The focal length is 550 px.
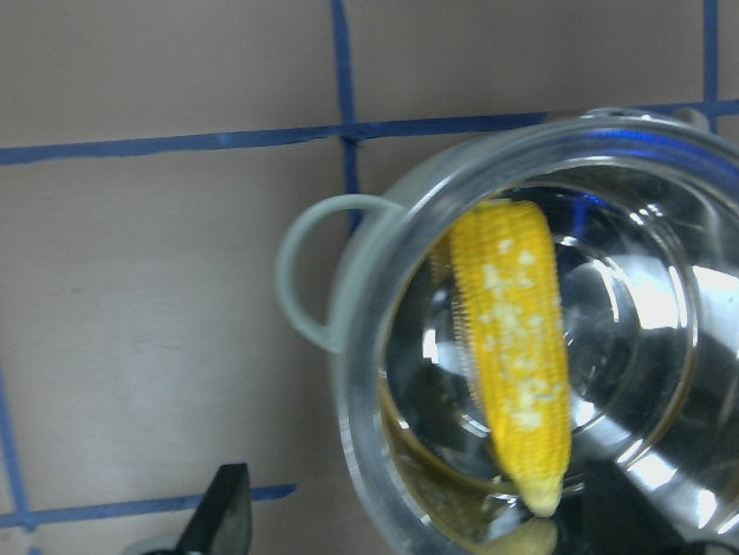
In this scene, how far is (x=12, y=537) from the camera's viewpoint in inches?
15.79

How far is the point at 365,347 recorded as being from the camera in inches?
10.45

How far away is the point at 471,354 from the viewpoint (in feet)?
1.083

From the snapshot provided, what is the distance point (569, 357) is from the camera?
368mm

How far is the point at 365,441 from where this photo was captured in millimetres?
272

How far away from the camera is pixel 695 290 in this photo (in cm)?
34.7

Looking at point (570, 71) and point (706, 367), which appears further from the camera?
point (570, 71)

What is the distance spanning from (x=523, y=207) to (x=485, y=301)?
5.7 cm

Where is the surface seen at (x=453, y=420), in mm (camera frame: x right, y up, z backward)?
(56, -96, -367)

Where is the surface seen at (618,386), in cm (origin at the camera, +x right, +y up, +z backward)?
(16.9, -7.4, -37.0)

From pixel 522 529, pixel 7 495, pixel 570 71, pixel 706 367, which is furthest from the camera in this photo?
pixel 7 495

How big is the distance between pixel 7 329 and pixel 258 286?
0.577 ft

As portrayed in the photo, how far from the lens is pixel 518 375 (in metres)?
0.316

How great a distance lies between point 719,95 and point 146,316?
1.404 feet

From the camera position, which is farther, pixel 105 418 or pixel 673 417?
pixel 105 418

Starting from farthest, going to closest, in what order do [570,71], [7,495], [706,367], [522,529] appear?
[7,495] → [570,71] → [706,367] → [522,529]

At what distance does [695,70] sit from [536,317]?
220mm

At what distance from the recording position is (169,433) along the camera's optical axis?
1.297 ft

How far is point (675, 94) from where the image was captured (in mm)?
376

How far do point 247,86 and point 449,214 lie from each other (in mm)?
185

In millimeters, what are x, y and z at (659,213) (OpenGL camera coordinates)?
(177, 39, -333)

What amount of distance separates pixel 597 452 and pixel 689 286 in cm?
12.4

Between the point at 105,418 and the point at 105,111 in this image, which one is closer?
the point at 105,111
